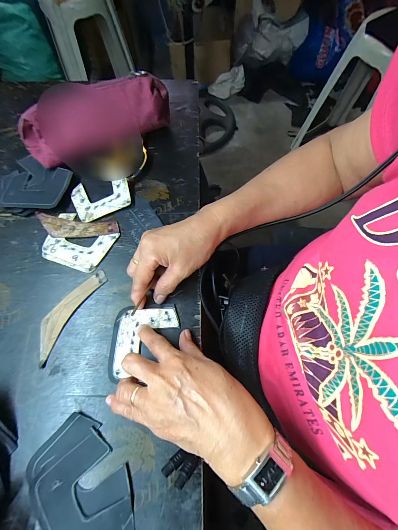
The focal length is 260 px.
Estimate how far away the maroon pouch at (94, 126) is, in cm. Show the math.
Opposite edges: (21, 141), (164, 85)
Actual span ≈ 24.4 cm
Apparent span = √((164 − 21)² + (141 − 85)²) = 154 px
Depth = focal length × actual span / apparent span = 260 × 24.4 / 154 = 41.2 cm
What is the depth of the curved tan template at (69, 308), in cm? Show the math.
Opposite edges: (104, 272), (39, 360)
Actual span ≈ 13.9 cm
Apparent span = √((104 − 39)² + (360 − 272)²) = 109 px
Depth = focal length × actual span / apparent span = 260 × 13.9 / 109 = 33.2 cm
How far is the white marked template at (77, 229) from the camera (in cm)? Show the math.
Opposite edges: (37, 217), (119, 232)
Actual span ≈ 12.0 cm
Apparent span = √((119 − 37)² + (232 − 217)²) = 83 px
Depth = focal length × actual span / apparent span = 260 × 12.0 / 83 = 37.6 cm
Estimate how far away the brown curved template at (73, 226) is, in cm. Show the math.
Opposite edges: (41, 223), (119, 233)
Actual span ≈ 11.6 cm
Apparent span = √((119 − 41)² + (233 − 223)²) = 79 px
Depth = focal length × actual span / apparent span = 260 × 11.6 / 79 = 38.2 cm
